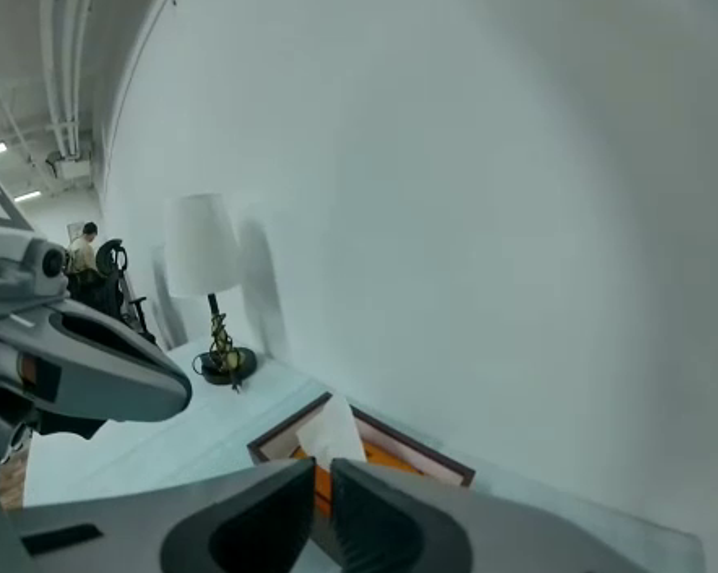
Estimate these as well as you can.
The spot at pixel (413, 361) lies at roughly 33.7 cm from the camera.
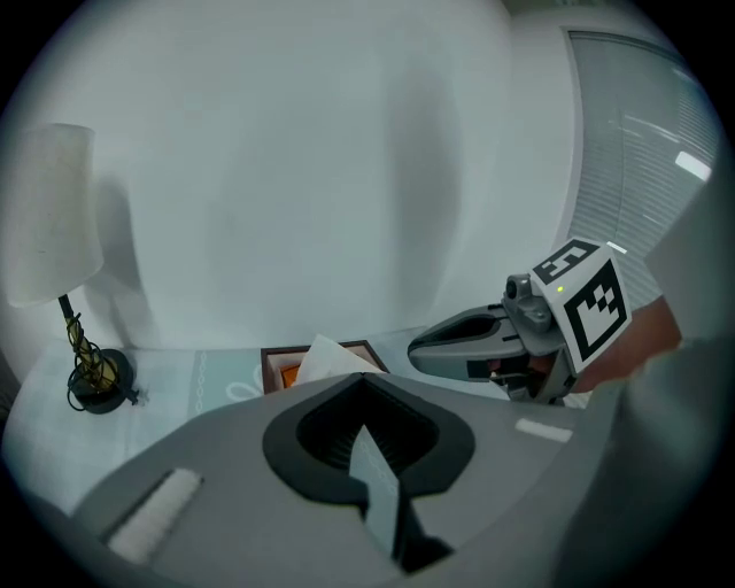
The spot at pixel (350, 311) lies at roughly 44.4 cm from the camera.
